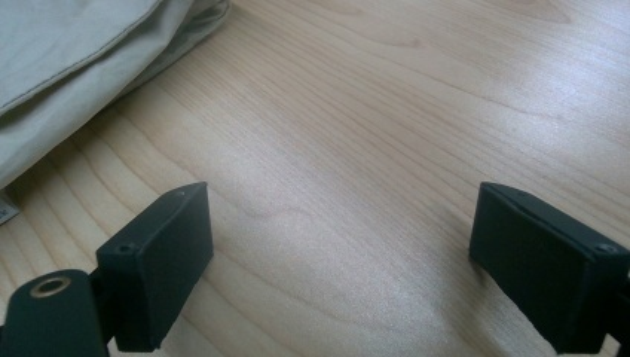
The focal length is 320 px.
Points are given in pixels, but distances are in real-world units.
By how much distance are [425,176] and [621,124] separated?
84 mm

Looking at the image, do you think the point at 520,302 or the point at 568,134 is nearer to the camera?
the point at 520,302

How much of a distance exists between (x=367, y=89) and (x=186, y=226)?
0.09 meters

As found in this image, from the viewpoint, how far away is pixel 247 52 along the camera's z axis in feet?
0.47

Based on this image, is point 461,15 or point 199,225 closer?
point 199,225

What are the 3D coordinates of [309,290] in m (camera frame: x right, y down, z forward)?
(-0.001, 0.033, 0.094)

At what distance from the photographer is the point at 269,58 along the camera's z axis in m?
0.14

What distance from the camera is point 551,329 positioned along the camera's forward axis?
2.51 inches

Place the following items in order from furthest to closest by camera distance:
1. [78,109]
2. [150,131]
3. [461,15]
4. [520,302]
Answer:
[461,15], [150,131], [78,109], [520,302]

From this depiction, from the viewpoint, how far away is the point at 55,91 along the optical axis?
0.332 feet

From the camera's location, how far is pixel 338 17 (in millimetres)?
155

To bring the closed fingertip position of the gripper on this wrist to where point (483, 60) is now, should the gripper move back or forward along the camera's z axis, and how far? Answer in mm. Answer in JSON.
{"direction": "forward", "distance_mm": 29}

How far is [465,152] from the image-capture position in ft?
0.39

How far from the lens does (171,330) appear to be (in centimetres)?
8.9

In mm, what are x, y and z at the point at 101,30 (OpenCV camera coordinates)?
(-71, -49, 107)

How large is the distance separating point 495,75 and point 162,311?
14.8 cm

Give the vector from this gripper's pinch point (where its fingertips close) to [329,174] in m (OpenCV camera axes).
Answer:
(-0.004, -0.008, 0.001)

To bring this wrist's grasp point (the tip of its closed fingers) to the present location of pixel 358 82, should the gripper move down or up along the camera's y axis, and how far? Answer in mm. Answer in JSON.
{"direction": "up", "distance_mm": 46}

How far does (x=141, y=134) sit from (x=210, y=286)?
0.07m

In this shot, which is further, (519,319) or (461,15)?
(461,15)

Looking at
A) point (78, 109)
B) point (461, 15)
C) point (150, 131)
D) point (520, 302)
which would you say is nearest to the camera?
point (520, 302)

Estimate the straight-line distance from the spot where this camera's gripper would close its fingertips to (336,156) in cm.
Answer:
1.5

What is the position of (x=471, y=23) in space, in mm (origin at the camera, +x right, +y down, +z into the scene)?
(76, -74, 154)

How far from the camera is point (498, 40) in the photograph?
0.15 m

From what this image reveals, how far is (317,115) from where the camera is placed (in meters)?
0.13

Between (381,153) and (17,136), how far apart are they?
0.11 m

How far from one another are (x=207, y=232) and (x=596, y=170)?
134mm
